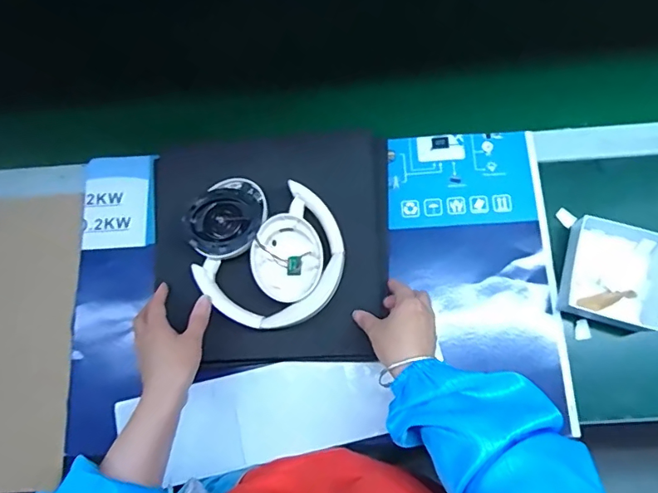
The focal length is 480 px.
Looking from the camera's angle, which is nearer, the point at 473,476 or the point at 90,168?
the point at 473,476

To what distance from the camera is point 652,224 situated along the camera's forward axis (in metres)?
0.554

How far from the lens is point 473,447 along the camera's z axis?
1.150ft

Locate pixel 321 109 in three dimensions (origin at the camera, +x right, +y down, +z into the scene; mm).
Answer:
(-13, -220, 775)

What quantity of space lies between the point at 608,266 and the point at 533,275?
81 mm

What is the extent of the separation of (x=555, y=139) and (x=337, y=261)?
31.4 centimetres

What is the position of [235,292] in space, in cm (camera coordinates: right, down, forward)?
(-10.1, 5.0, 52.5)

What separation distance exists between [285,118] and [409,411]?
0.510 meters

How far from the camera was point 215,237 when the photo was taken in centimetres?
51.9

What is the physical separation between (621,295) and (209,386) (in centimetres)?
47.1

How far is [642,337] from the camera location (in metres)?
0.522

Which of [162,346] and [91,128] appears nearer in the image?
[162,346]

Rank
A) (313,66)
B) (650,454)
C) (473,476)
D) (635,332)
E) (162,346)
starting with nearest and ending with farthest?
(473,476) → (162,346) → (635,332) → (313,66) → (650,454)

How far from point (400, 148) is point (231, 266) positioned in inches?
9.85

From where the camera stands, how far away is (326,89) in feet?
2.549

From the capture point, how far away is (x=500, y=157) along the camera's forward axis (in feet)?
1.918

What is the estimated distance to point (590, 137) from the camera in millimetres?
581

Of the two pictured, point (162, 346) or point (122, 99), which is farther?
point (122, 99)

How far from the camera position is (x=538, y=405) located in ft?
1.245

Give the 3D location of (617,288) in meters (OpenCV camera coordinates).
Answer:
(0.323, 0.047, 0.531)

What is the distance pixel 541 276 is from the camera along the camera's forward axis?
1.805ft

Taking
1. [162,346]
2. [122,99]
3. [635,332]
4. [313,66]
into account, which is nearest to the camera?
[162,346]

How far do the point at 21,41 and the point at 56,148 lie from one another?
26.5 cm
